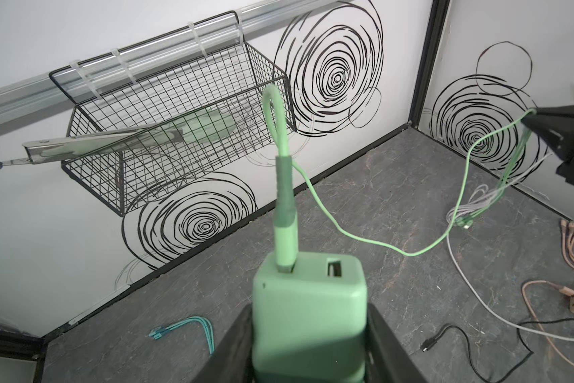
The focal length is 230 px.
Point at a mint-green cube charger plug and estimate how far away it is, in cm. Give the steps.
Position in the image: (310, 305)
Edges: (252, 317), (366, 317)
Apparent span = 366 − 252 = 114 px
Actual span ≈ 4.0 cm
Depth = focal length × actual span / apparent span = 230 × 4.0 / 114 = 8.1 cm
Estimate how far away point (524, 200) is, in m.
0.548
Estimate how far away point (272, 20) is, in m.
0.391
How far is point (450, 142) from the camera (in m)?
0.750
